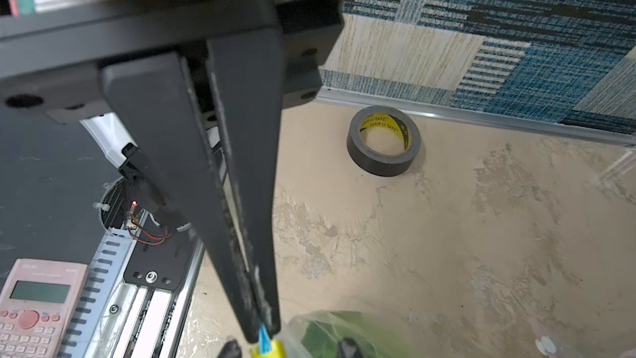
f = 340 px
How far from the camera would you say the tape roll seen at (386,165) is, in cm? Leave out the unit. 48.8
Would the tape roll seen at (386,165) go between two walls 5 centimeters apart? No.
